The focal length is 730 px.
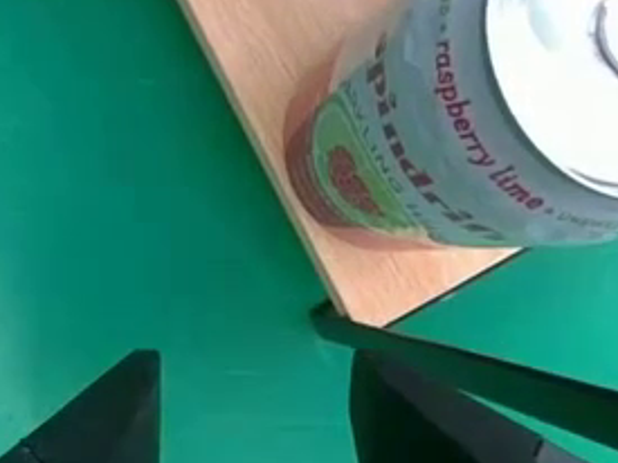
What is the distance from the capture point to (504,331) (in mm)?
304

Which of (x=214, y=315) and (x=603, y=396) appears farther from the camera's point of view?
(x=214, y=315)

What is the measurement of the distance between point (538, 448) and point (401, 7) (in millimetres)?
97

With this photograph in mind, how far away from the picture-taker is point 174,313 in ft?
0.884

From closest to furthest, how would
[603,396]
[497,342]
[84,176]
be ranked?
[603,396] → [84,176] → [497,342]

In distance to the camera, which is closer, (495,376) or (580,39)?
(580,39)

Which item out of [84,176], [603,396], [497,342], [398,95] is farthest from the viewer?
[497,342]

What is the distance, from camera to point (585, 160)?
0.125 meters

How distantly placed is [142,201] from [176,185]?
1.4 centimetres

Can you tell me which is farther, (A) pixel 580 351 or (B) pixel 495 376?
(A) pixel 580 351

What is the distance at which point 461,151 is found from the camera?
0.133 metres

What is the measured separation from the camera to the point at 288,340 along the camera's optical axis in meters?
0.280

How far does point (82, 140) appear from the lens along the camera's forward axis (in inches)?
10.39

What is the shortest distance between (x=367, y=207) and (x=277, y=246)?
9.9 centimetres

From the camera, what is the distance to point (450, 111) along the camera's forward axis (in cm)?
13.2

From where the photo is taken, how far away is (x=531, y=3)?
0.414 ft

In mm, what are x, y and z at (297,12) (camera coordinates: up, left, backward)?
(71, 5, -241)

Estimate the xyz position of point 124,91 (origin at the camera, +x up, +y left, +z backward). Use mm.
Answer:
(53, 69, -269)

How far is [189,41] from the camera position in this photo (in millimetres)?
276

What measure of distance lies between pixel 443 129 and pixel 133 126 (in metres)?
0.163

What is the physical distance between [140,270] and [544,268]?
0.162 metres

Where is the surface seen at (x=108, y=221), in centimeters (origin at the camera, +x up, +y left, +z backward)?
(0.4, 7.5, -26.5)

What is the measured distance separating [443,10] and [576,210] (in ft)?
0.135
